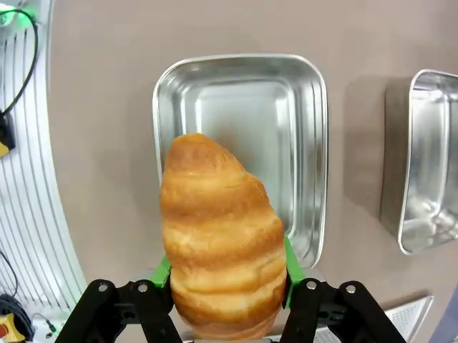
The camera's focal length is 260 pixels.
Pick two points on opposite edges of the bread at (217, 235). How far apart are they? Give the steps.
Physical size ≈ 4.8 cm
Edges: (164, 241), (282, 230)
Size in pixels = √((282 − 164)² + (241 − 230)²) = 119 px
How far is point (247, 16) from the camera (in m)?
0.211
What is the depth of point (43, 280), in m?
0.439
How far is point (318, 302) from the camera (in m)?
0.084
